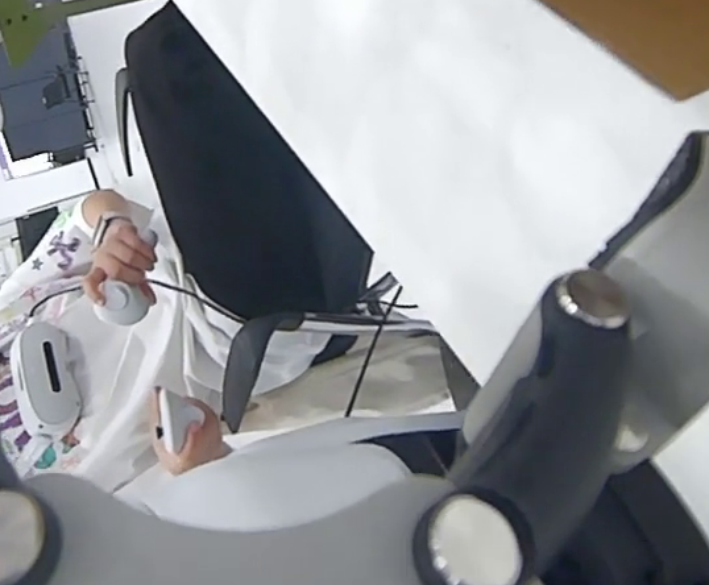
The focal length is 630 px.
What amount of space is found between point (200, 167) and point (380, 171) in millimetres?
417

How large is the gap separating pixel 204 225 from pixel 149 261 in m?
0.169

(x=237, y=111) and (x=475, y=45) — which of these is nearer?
(x=475, y=45)

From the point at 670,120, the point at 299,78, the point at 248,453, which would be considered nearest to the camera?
the point at 670,120

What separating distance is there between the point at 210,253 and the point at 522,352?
2.398 ft

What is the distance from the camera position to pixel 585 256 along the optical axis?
0.236 metres

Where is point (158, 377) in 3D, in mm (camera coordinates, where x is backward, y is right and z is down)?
(-871, -263, 112)

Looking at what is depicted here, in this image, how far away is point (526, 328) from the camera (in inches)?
3.45

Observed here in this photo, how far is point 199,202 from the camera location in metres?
0.742

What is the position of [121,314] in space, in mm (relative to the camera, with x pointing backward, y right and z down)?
(-872, -320, 33)

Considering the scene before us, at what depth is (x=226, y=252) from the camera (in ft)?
2.569

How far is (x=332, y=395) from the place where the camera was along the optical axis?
35.64 inches

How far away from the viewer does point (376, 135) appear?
332 millimetres

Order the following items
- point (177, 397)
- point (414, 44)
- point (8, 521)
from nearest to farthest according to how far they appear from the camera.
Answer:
point (8, 521) < point (414, 44) < point (177, 397)

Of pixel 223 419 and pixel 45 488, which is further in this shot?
pixel 223 419

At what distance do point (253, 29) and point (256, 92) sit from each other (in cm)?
6.1

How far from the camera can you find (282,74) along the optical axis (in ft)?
1.342

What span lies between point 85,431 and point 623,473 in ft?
2.857

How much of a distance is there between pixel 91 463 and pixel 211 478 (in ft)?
1.434

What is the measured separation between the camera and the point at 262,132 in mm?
694

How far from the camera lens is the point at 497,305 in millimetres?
303

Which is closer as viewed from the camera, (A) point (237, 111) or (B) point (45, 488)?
(B) point (45, 488)

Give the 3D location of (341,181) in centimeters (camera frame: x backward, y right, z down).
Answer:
(-40.0, -0.8, -7.0)
